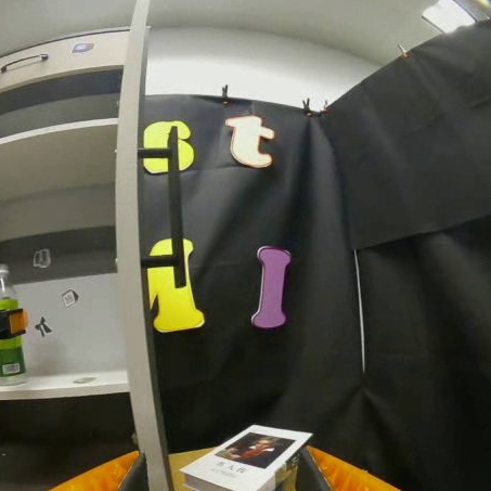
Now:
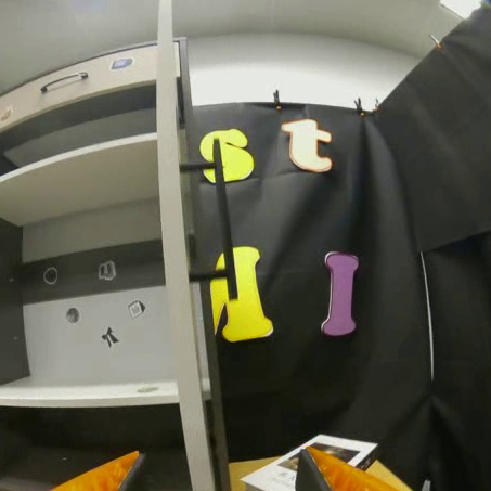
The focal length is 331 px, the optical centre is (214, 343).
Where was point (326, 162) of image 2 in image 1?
[267, 158]
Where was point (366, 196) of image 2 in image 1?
[304, 194]
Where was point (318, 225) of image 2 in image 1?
[252, 220]
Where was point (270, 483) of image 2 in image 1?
[210, 474]
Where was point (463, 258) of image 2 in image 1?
[398, 257]
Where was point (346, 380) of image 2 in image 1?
[277, 372]
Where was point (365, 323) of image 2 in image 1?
[296, 317]
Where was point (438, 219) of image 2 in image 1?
[376, 218]
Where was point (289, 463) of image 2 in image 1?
[227, 453]
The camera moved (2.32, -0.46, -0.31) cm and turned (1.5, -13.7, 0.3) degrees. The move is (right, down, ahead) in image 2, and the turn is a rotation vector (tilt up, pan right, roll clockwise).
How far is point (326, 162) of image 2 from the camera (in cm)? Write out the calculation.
In image 1: (267, 158)
Lens distortion: too large to triangulate
Depth ≈ 85.5 cm
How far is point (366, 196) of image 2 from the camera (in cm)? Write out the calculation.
In image 1: (304, 194)
Lens distortion: too large to triangulate
Depth ≈ 88.5 cm
